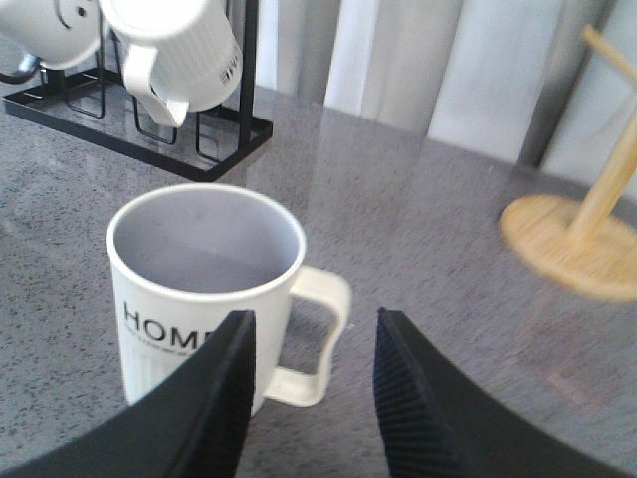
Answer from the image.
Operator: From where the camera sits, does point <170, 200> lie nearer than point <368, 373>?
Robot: yes
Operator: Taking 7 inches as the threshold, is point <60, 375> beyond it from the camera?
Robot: yes
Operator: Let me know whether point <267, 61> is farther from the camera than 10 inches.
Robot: yes
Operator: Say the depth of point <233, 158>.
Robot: It's 18.1 inches away.
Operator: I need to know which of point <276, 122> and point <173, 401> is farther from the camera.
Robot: Point <276, 122>, I'd say.
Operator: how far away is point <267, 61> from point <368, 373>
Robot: Estimated: 18.3 inches.
